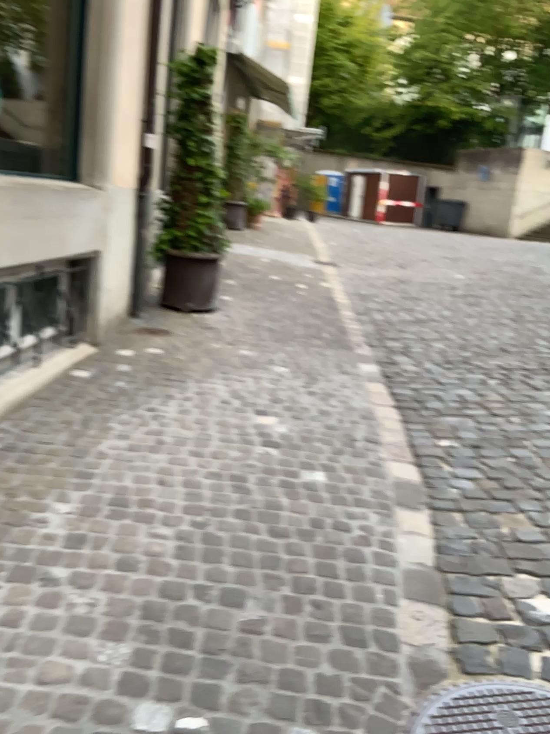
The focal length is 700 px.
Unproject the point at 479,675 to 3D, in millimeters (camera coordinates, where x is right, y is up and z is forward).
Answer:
(617, -929, 2121)

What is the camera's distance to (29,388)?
3.81 meters

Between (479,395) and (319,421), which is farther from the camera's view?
(479,395)

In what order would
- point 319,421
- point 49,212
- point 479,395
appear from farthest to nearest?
1. point 479,395
2. point 319,421
3. point 49,212

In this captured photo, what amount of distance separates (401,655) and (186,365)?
280 cm

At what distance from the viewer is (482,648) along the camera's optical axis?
2.23m

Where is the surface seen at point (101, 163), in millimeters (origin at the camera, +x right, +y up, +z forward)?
(-1106, 1298, 4449)

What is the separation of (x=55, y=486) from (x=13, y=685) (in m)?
1.08

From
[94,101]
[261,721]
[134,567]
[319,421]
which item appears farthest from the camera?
[94,101]

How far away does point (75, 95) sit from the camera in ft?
14.5

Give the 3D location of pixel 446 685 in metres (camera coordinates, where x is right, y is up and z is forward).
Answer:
(0.50, -0.93, 2.06)

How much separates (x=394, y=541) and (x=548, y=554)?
59cm

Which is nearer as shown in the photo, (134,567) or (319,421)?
(134,567)

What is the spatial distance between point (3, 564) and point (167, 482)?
0.83m

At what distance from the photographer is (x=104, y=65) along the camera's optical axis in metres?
4.25

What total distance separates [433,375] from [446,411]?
73 centimetres

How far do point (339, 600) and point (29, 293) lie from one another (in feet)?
8.28

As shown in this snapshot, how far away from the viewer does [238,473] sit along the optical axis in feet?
10.5

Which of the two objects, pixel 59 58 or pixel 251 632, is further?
pixel 59 58

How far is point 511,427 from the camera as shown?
13.3ft

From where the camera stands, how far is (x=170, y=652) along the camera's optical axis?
2.03 m

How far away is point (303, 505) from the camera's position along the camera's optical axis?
9.76 ft

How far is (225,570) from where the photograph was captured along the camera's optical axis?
2458mm
